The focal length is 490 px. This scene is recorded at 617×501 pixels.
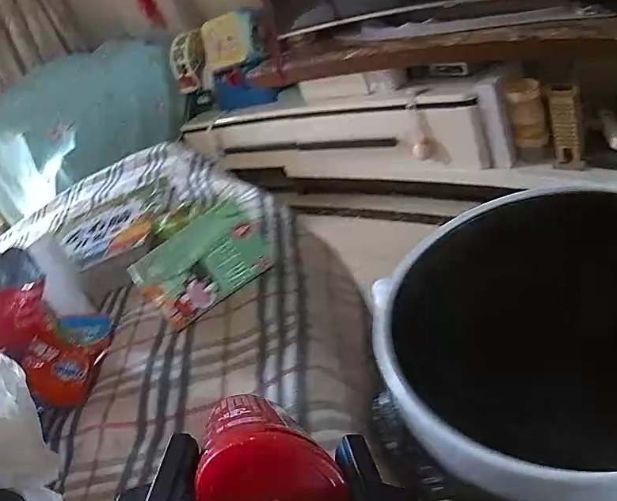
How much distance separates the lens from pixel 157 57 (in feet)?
5.632

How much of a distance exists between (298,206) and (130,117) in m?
0.724

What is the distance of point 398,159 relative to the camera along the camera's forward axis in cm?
122.5

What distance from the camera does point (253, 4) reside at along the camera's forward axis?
1604 millimetres

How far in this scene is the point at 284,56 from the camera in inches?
54.69

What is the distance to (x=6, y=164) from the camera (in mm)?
1749

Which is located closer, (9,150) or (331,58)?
(331,58)

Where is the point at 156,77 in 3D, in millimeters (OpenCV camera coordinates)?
(-555, -673, 1703)

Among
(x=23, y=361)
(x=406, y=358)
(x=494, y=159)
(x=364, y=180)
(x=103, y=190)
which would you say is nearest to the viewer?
(x=406, y=358)

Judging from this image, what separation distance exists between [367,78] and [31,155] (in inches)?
49.65

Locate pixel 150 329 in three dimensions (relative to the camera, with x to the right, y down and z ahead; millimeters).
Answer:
(-108, 53, 316)

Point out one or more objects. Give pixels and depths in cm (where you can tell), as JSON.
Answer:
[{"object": "red cylindrical snack tube", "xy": [271, 483], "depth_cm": 8.4}, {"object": "bin", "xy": [578, 356]}]

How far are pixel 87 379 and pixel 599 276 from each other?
1.079 feet

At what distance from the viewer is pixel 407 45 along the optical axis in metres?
1.073

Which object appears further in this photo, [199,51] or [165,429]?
[199,51]

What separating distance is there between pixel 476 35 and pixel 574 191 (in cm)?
88.3

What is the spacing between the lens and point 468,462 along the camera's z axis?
0.143m

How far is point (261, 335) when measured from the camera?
267mm
